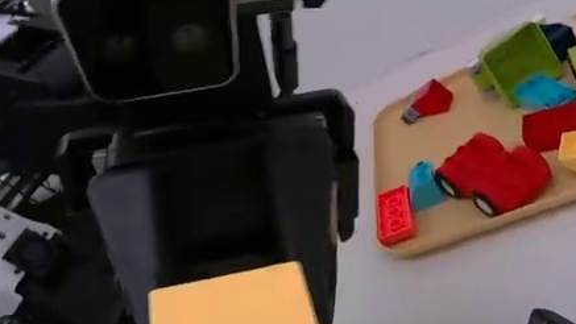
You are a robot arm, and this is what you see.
<question>Would the red car at (504, 179) go between two walls 3 centimeters apart?</question>
<answer>Nope.</answer>
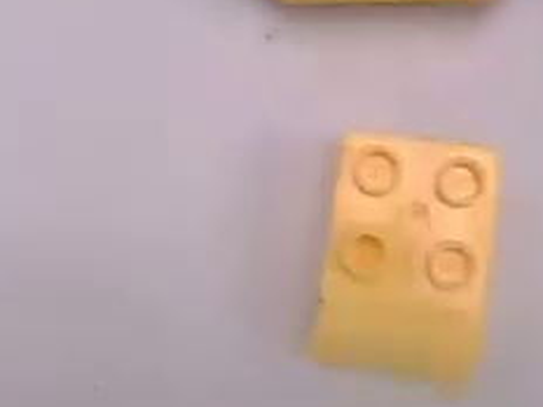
<question>Would the block at (406, 274) go between two walls 1 centimeter apart?</question>
<answer>Nope.</answer>
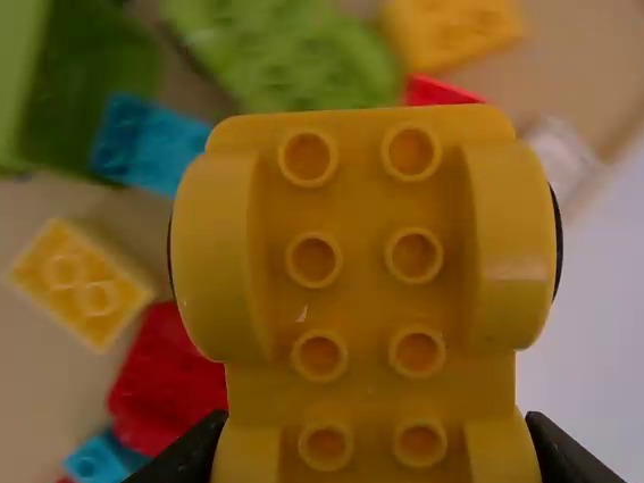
<question>Would the small yellow block at (72, 273) go between two walls 8 centimeters apart?</question>
<answer>Yep.</answer>
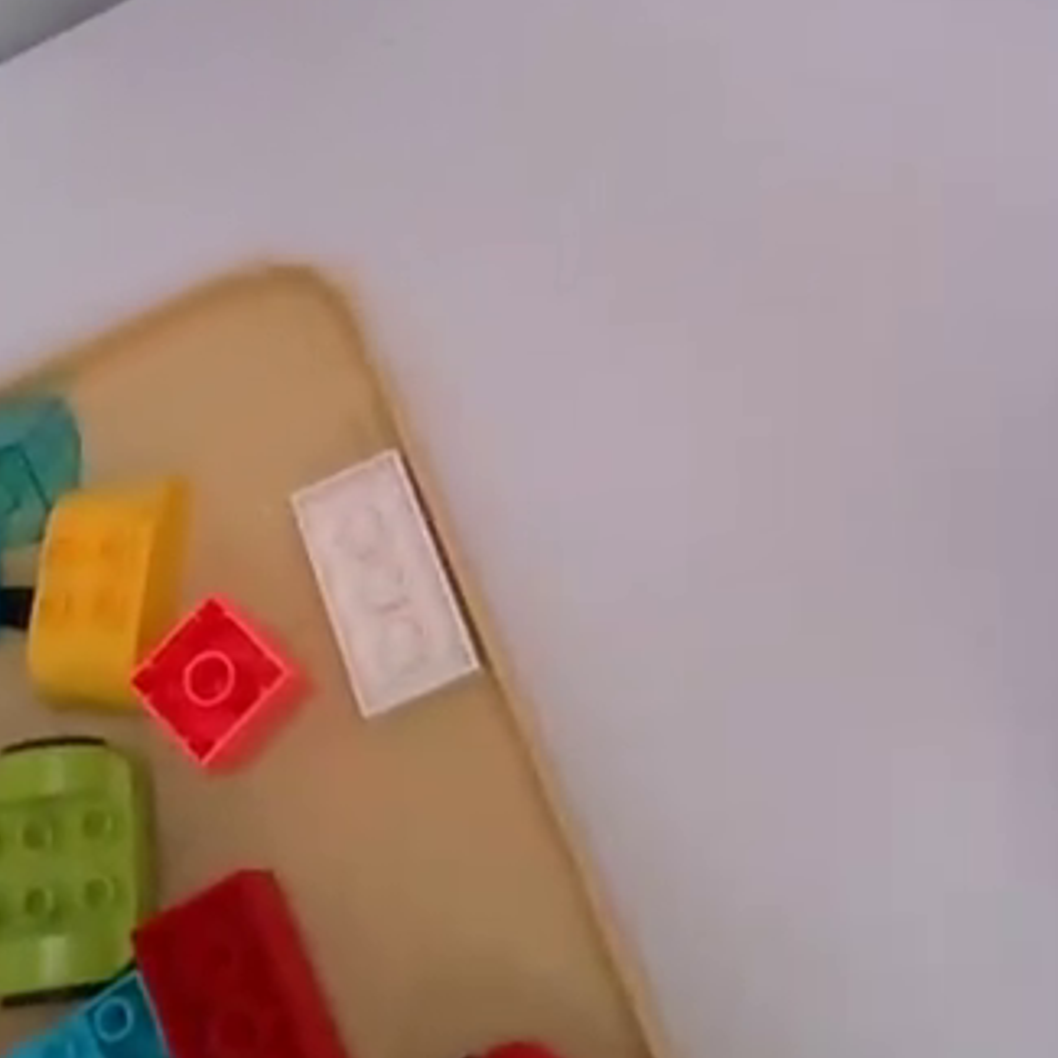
<question>Would the white block at (392, 603) go between two walls 1.6 centimeters apart?</question>
<answer>Nope.</answer>
